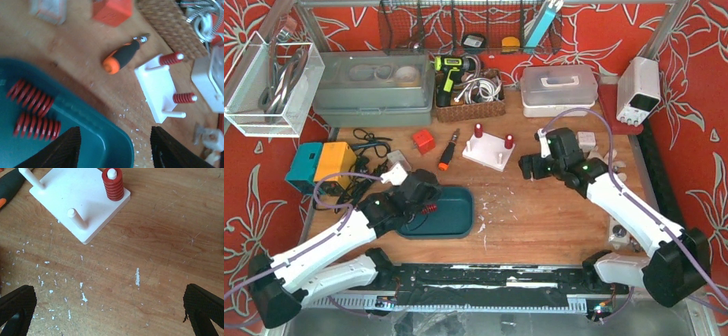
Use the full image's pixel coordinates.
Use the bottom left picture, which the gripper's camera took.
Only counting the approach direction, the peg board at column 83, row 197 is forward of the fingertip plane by 214 mm.
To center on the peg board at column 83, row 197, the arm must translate left.
